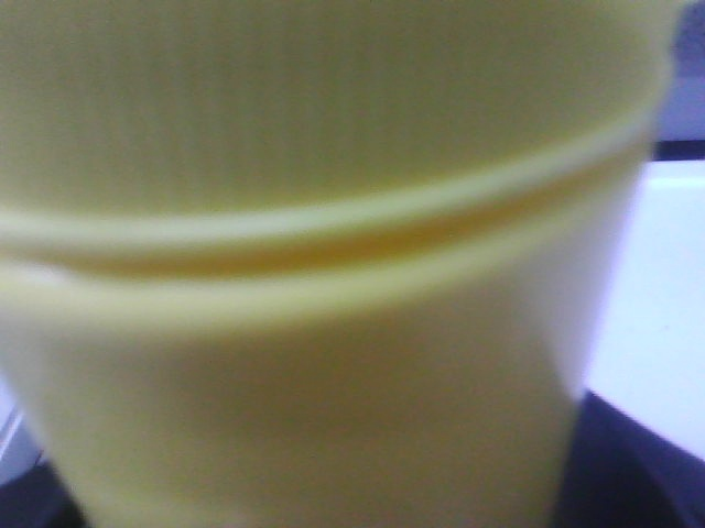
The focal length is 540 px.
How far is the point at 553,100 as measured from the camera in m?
0.367

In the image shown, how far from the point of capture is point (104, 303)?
0.282 m

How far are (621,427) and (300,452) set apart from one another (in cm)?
13.2

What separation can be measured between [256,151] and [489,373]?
0.217m

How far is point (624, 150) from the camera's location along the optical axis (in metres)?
0.365

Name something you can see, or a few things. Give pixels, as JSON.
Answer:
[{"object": "bottle", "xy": [331, 220]}]

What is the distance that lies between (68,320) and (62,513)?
237mm

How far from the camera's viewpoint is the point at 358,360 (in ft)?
0.779

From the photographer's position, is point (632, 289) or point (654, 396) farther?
point (632, 289)

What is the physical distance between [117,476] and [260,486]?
0.383ft

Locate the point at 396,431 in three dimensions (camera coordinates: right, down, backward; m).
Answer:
(0.018, 0.069, -0.208)

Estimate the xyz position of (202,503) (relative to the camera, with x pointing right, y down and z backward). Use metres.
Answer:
(-0.027, 0.047, -0.101)

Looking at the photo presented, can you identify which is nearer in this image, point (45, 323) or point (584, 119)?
point (45, 323)

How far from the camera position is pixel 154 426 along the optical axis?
8.6cm

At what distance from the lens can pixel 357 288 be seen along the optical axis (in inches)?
11.56

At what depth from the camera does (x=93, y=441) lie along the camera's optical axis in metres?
0.195

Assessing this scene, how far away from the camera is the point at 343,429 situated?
0.679ft

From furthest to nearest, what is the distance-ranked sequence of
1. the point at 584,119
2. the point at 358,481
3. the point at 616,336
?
1. the point at 584,119
2. the point at 616,336
3. the point at 358,481
